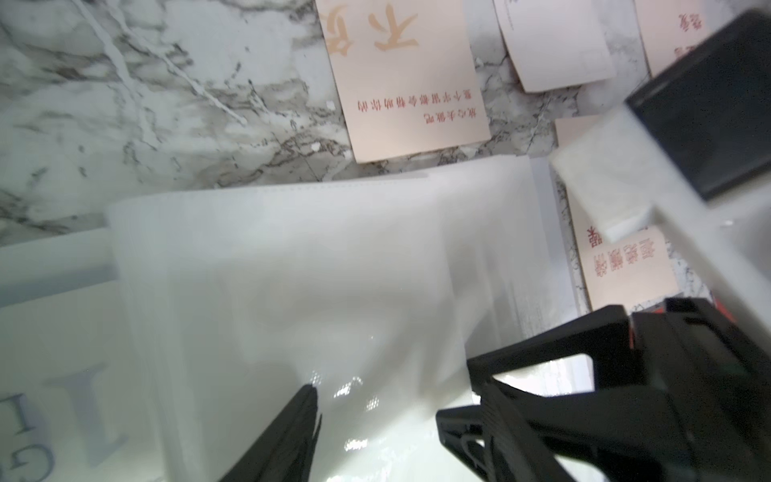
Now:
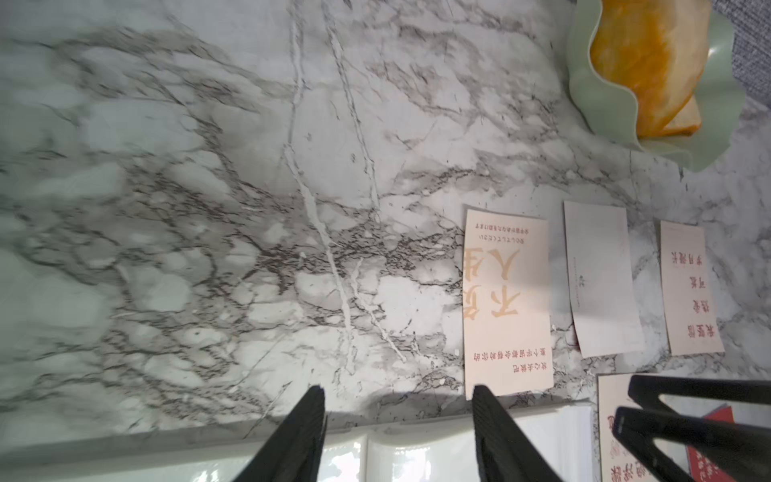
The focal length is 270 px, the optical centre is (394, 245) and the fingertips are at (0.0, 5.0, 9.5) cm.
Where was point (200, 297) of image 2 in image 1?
out of view
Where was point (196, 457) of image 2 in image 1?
out of view
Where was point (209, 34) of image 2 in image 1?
out of view
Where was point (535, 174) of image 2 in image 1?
out of view
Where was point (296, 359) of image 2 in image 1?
[43, 134]
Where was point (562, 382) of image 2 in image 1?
[504, 133]
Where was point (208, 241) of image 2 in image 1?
out of view
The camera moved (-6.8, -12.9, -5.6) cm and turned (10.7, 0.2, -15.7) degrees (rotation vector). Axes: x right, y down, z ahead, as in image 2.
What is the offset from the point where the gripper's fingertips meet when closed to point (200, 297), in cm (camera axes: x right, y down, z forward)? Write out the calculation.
In image 1: out of view, so can't triangulate
Depth ≈ 16.4 cm
Right of the camera ≈ -11.8 cm
Down from the camera ≈ 2.9 cm
Offset = (right, down, depth) - fingertips = (-11.8, 2.9, 16.4) - (0.0, 5.0, 9.5) = (-11.8, -2.1, 6.9) cm
Between the fingers? no
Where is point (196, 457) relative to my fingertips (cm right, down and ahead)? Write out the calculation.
In image 1: out of view, so can't triangulate
Depth ≈ 14.5 cm
Right of the camera ≈ -10.7 cm
Down from the camera ≈ 10.7 cm
Offset = (right, down, depth) - fingertips = (-10.7, 10.7, 14.5) - (0.0, 5.0, 9.5) = (-10.7, 5.7, 5.0) cm
Between the fingers? no
